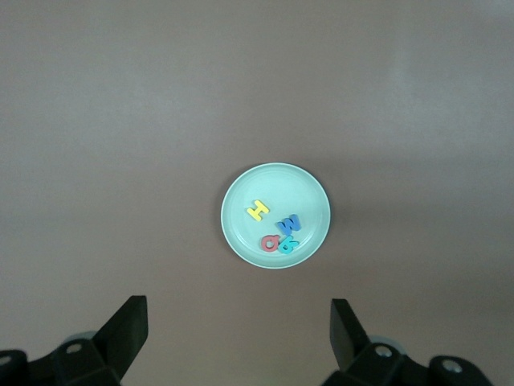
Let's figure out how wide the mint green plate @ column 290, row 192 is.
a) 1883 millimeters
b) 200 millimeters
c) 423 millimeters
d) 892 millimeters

b) 200 millimeters

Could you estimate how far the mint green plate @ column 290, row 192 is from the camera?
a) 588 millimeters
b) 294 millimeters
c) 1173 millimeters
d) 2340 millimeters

a) 588 millimeters

